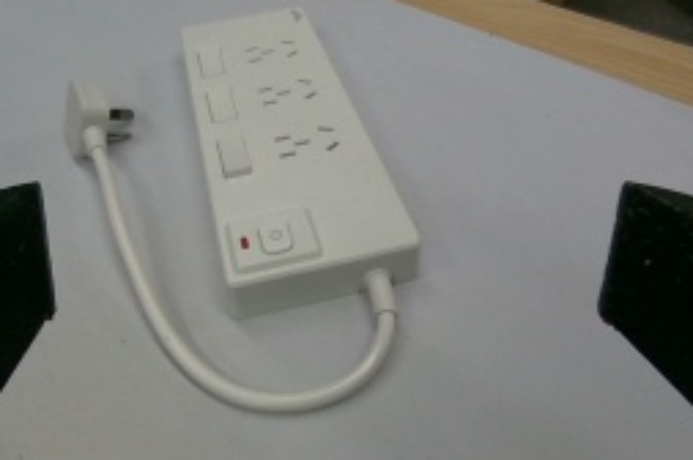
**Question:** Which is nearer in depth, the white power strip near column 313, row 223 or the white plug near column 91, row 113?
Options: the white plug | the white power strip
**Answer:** the white power strip

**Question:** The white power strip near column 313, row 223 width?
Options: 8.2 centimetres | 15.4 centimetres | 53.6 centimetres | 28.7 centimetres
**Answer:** 8.2 centimetres

